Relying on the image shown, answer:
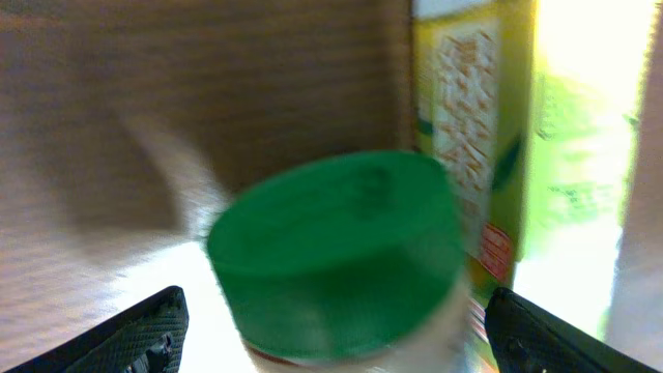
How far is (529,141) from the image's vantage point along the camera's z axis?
76mm

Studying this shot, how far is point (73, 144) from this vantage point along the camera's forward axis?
9.8cm

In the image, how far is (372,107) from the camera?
121 mm

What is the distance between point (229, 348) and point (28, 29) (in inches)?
4.73

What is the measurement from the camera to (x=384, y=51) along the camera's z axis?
4.60 inches

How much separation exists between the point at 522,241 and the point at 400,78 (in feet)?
0.227

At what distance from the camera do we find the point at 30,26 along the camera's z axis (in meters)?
0.088

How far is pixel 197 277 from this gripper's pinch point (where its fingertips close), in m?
0.054

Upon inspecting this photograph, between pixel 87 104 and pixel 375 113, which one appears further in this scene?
pixel 375 113

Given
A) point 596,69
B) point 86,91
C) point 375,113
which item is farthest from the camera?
point 375,113

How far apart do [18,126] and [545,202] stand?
14.1 centimetres

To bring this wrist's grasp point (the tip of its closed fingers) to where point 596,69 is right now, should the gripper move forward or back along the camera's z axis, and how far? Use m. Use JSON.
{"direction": "back", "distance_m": 0.022}

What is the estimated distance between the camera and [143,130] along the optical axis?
102mm

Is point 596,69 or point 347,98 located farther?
point 347,98

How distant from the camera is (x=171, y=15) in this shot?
9.6 centimetres

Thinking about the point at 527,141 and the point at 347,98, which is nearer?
the point at 527,141

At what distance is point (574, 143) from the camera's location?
77 millimetres

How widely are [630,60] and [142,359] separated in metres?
0.131

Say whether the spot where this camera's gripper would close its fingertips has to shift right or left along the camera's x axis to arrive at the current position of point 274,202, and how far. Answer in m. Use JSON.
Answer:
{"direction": "left", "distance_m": 0.017}

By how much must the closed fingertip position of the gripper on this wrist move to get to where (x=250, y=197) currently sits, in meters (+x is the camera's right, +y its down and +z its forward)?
(-0.025, -0.030, 0.011)

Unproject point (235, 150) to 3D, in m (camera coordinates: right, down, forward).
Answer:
(-0.033, -0.012, 0.111)

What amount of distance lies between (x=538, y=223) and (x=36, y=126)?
5.39 inches

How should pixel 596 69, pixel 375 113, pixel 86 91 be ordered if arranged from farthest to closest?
pixel 375 113
pixel 86 91
pixel 596 69

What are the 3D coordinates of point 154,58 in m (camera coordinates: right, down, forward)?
(-0.053, -0.038, 0.098)

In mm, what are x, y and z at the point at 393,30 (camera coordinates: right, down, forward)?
(20, -54, 116)

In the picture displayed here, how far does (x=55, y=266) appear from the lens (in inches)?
4.15

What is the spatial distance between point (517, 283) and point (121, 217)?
11.8cm
